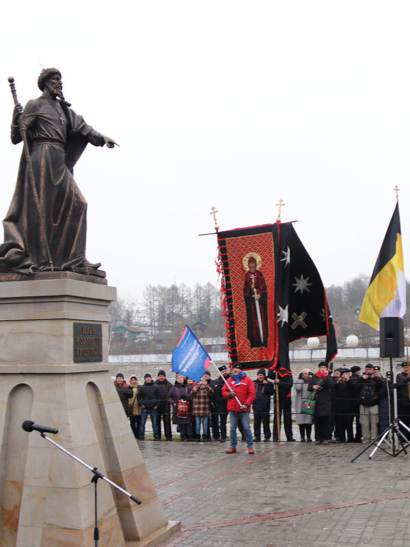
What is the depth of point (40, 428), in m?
5.207
